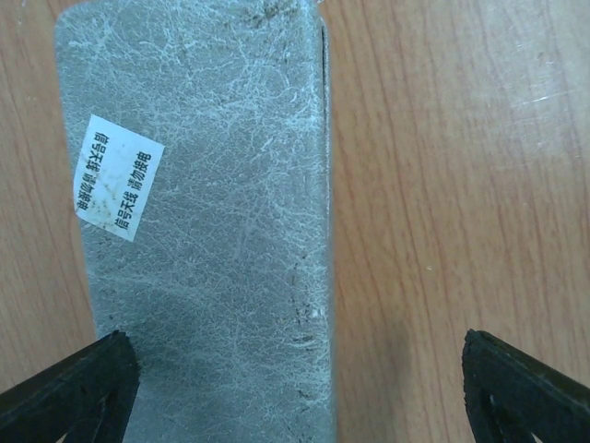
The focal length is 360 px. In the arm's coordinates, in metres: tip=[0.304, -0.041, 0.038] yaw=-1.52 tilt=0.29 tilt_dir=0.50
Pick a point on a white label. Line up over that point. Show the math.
White label: pixel (120, 161)
Going straight down, the gripper lands at: (297, 354)
Error right in the picture ≈ -0.040 m
Error up in the picture ≈ 0.051 m
Picture right, in the arm's axes = (cos(yaw), sin(yaw)) = (cos(-1.52), sin(-1.52)) = (0.051, -0.999)
Picture up, in the arm's axes = (-sin(yaw), cos(yaw)) = (0.999, 0.051)
Move = error right × picture right + error up × picture up = -0.040 × (0.051, -0.999) + 0.051 × (0.999, 0.051) = (0.049, 0.043) m
Target = tip + move = (0.304, -0.041) + (0.049, 0.043) = (0.353, 0.002) m
Distance to move = √(0.049² + 0.043²) = 0.065 m
Already lined up (within 0.02 m)? 0.065 ≥ 0.02, so no
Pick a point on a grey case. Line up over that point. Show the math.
Grey case: pixel (218, 291)
Going straight down, the gripper lands at: (297, 354)
Error right in the picture ≈ -0.018 m
Error up in the picture ≈ 0.020 m
Picture right, in the arm's axes = (cos(yaw), sin(yaw)) = (cos(-1.52), sin(-1.52)) = (0.051, -0.999)
Picture up, in the arm's axes = (-sin(yaw), cos(yaw)) = (0.999, 0.051)
Move = error right × picture right + error up × picture up = -0.018 × (0.051, -0.999) + 0.020 × (0.999, 0.051) = (0.019, 0.019) m
Target = tip + move = (0.304, -0.041) + (0.019, 0.019) = (0.323, -0.022) m
Distance to move = √(0.019² + 0.019²) = 0.027 m
Already lined up (within 0.02 m)? 0.027 ≥ 0.02, so no
